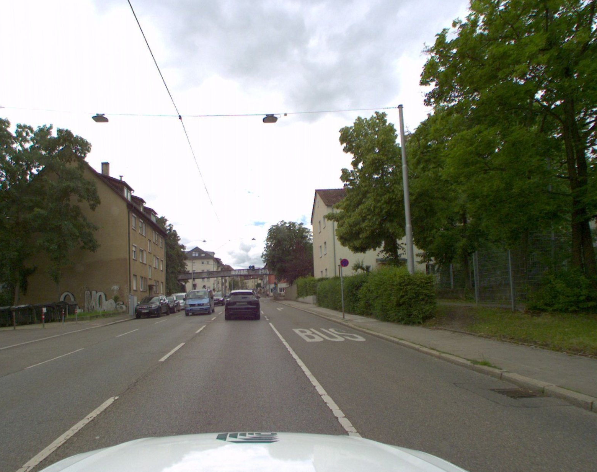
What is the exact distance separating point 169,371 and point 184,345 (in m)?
3.74

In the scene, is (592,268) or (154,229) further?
(154,229)

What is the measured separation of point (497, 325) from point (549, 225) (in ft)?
18.9

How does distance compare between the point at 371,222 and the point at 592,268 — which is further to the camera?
the point at 371,222

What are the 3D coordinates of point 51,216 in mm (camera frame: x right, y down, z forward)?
(-18816, -1581, 26114)

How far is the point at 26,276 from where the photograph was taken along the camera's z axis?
29.4 meters

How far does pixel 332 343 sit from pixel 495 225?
8.17m

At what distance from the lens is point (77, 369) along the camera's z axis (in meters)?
6.89

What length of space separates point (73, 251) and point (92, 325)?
14.0m

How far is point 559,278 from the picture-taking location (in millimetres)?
12220

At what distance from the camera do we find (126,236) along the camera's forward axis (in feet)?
103

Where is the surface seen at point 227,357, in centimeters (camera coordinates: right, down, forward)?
(-165, 275, 811)

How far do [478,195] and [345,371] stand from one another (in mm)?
8948

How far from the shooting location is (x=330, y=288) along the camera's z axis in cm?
2606

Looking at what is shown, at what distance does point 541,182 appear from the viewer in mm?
12672

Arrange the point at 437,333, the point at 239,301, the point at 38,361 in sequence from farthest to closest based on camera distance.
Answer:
1. the point at 239,301
2. the point at 437,333
3. the point at 38,361

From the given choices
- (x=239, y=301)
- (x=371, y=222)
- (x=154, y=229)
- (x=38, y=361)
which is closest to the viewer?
(x=38, y=361)

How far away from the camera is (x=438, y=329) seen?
485 inches

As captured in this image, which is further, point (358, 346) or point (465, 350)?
point (358, 346)

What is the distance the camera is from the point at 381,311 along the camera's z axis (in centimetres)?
1664

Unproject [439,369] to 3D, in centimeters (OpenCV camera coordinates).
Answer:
(258, 247, 711)

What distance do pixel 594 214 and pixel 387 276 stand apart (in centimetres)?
644

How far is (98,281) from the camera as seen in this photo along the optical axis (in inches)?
1193
